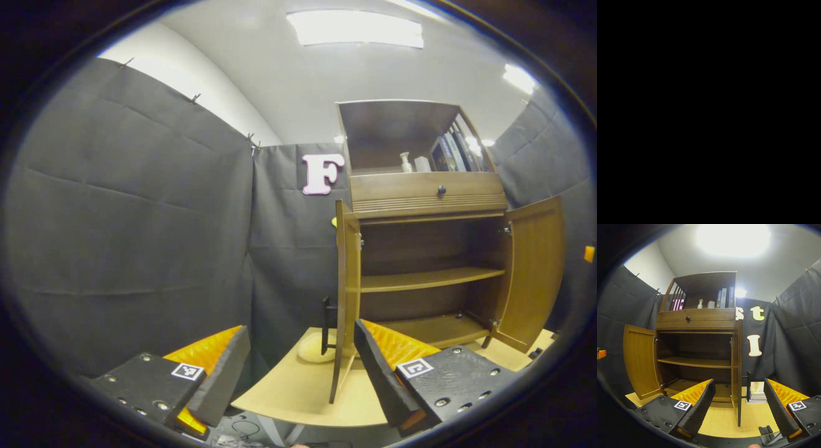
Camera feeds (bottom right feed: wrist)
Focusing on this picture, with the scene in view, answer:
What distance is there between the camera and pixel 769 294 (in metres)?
1.401

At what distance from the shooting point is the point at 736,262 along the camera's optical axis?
1.196m

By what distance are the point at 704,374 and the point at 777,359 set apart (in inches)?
34.37

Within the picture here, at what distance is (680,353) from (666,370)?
0.275 m

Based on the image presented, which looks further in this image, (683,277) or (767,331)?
(767,331)

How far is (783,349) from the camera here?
0.891 m

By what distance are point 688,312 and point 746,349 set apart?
3.128ft

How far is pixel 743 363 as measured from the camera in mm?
1215

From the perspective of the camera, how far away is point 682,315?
639 mm

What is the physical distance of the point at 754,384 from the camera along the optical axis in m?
0.746

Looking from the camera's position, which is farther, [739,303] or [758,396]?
[739,303]

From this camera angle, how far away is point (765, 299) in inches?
55.59

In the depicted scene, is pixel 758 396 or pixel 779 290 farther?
pixel 779 290

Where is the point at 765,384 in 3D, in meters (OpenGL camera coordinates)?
(0.077, -0.083, -0.113)

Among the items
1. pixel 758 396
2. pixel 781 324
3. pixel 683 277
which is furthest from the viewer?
pixel 781 324

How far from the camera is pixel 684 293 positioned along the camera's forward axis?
1.086 metres

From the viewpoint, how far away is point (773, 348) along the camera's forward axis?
111.9cm

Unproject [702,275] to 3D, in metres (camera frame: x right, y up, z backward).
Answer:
(-0.108, 0.597, -0.747)

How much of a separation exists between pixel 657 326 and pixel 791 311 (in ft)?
4.010

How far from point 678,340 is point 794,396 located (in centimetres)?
100.9

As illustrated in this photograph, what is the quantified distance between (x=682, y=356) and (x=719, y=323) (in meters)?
0.590

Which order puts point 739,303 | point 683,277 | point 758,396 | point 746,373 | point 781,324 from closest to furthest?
point 758,396 < point 683,277 < point 781,324 < point 746,373 < point 739,303

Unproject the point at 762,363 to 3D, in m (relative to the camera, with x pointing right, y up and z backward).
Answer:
(0.699, -0.424, -1.150)
